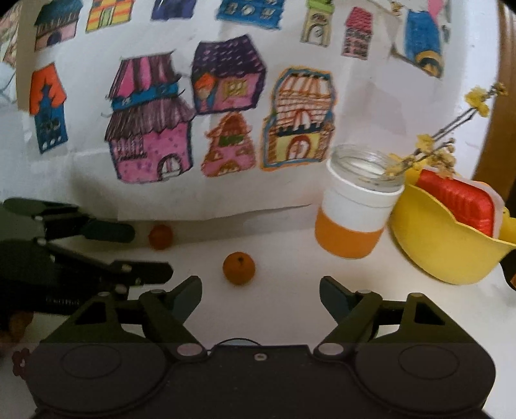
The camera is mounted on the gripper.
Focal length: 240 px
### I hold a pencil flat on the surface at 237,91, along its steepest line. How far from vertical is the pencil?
approx. 1 deg

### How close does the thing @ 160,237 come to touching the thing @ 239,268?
approx. 6.2 centimetres

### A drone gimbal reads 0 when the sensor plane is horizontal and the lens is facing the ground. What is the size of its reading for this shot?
approx. 56 deg

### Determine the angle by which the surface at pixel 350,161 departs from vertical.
approx. 74 deg

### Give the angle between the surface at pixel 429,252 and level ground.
approx. 70 deg

